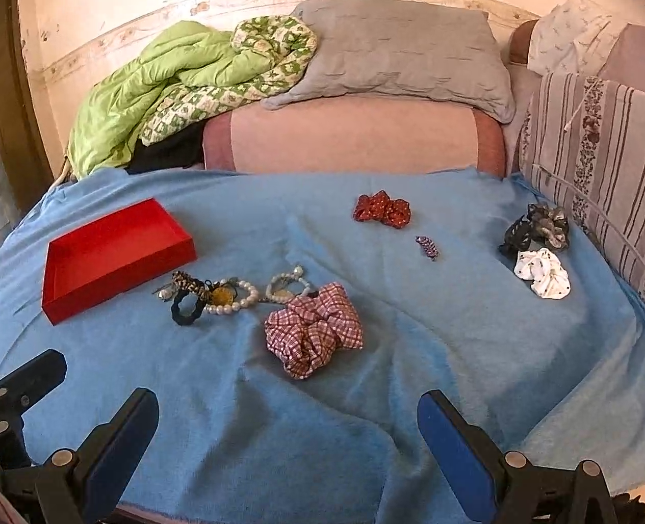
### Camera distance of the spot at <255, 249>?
17.3 inches

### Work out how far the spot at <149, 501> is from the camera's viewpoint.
6.3 inches

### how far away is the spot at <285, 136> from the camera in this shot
28.8 inches

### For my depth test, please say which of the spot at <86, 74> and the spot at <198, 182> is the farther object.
the spot at <86, 74>

